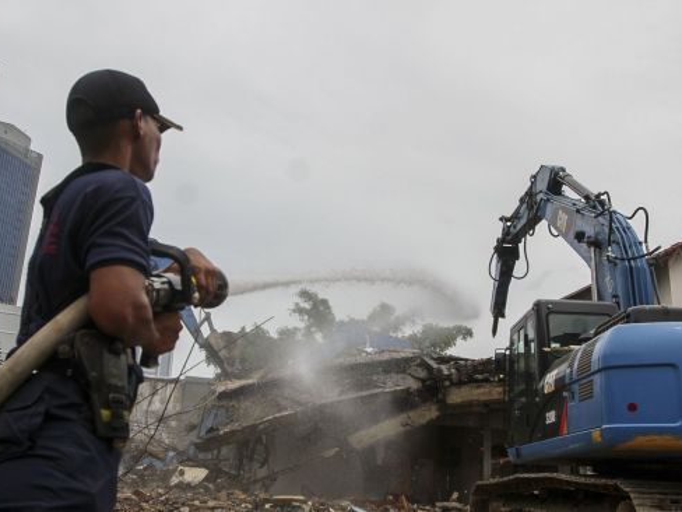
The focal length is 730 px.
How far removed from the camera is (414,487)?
1779 cm

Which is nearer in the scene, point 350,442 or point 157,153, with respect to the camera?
point 157,153

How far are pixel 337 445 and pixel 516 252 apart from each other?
264 inches

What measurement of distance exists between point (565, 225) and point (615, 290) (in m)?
1.92

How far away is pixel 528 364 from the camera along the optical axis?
708cm

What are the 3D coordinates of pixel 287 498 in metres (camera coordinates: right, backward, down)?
(-0.94, -12.72, 4.23)

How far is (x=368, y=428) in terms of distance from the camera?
15612mm

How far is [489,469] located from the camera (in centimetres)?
1527

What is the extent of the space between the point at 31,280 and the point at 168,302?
36 cm

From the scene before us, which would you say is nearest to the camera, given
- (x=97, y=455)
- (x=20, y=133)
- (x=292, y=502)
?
(x=97, y=455)

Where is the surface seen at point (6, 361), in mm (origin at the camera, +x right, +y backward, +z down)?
(-808, -1752, 255)

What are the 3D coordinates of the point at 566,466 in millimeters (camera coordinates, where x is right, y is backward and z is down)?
(2192, -7130, 2044)

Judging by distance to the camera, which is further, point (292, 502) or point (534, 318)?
point (292, 502)

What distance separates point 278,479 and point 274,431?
8.46 ft

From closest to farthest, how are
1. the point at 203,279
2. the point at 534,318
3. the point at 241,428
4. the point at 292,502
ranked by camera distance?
the point at 203,279
the point at 534,318
the point at 292,502
the point at 241,428

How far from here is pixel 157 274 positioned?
6.33ft

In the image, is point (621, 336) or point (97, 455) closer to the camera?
point (97, 455)

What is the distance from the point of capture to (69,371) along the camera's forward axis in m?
1.73

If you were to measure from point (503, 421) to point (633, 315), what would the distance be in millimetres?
10557

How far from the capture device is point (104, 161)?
78.0 inches

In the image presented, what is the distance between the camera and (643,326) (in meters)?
4.72

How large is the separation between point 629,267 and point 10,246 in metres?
75.1

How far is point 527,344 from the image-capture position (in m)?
7.20
